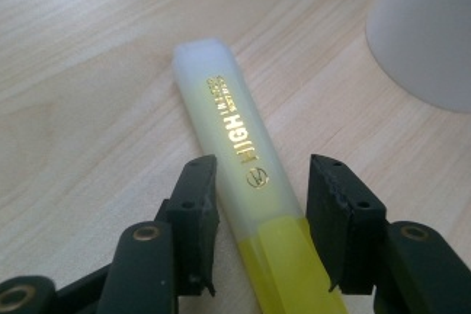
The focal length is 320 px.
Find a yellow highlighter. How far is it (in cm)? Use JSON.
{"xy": [304, 310], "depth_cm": 8.1}
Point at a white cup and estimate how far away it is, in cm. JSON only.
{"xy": [454, 35], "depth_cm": 12.2}
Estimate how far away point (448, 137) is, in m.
0.143
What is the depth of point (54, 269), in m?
0.105
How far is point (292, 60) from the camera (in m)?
0.151
